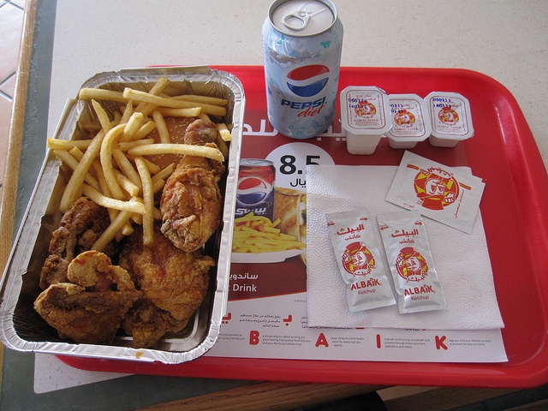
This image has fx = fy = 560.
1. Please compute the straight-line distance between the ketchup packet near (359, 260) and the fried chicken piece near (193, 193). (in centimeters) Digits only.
14.7
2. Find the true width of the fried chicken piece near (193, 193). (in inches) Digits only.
1.7
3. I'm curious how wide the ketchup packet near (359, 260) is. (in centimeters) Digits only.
3.5
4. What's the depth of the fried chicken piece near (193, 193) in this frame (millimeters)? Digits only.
422
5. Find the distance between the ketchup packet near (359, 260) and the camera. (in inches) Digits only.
18.2
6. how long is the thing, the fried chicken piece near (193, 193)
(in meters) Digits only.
0.099
